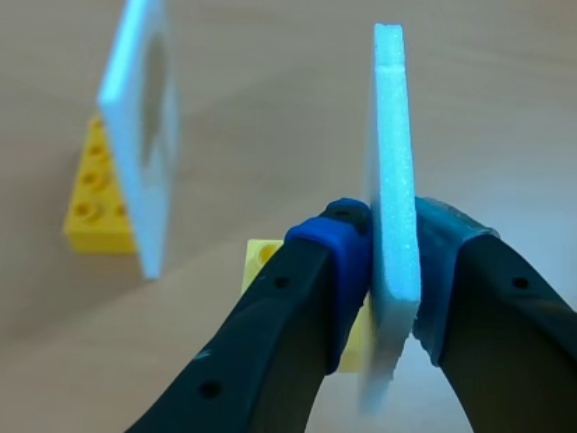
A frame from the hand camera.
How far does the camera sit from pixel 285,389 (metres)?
0.080 metres

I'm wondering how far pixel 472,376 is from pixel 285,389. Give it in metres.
0.036 metres

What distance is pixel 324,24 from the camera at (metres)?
0.333 metres

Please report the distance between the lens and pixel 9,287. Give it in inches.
9.2 inches

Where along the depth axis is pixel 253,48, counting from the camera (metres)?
0.317 metres

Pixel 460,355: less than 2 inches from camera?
no

